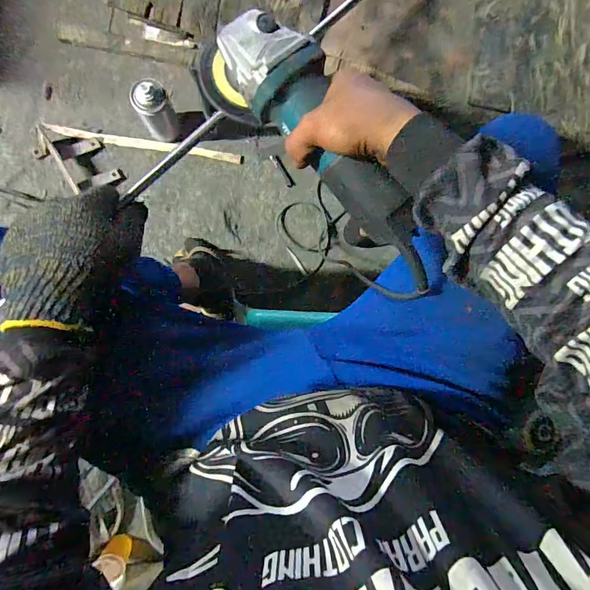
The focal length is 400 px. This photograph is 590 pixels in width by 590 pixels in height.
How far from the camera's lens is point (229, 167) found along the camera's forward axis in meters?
0.85

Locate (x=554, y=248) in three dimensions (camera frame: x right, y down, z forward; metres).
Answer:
(0.161, -0.030, 0.243)

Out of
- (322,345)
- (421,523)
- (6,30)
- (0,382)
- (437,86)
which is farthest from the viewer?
(6,30)

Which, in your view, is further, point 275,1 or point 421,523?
point 275,1

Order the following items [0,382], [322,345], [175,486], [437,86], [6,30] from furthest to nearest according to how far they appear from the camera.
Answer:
1. [6,30]
2. [437,86]
3. [322,345]
4. [175,486]
5. [0,382]

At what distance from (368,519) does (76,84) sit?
94.4cm

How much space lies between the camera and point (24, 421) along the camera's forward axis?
303mm

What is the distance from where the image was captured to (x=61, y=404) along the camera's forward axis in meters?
0.32

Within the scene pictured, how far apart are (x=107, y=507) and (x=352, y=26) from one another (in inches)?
22.71

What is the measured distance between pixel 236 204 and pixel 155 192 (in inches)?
6.69

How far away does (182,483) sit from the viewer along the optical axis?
1.190 feet

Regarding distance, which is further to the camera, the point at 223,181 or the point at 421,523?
the point at 223,181

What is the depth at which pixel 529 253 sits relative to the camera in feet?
0.82

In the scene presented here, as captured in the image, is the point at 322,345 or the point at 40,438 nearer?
the point at 40,438

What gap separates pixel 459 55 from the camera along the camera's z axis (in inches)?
20.25

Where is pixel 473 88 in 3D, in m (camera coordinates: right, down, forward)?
(0.241, -0.281, 0.515)

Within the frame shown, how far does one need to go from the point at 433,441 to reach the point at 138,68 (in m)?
0.88

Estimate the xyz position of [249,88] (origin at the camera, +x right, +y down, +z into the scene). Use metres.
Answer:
(-0.038, -0.176, 0.327)

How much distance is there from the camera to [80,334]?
1.078 feet

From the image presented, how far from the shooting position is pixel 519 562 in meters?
0.19

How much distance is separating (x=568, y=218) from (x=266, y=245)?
0.68 m

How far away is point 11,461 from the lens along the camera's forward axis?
29.6 centimetres

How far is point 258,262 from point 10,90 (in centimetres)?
61.3
